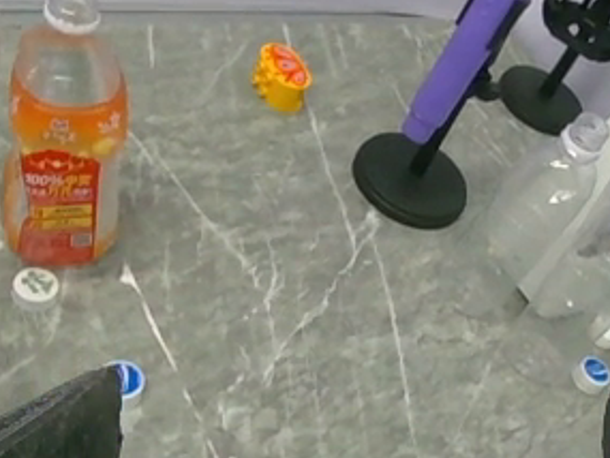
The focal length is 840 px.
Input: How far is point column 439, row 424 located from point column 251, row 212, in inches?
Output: 9.3 inches
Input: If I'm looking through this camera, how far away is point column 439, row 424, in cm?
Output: 62.7 centimeters
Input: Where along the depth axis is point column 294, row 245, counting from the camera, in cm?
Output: 70.5 centimeters
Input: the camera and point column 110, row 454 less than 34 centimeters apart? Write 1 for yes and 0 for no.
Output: 1
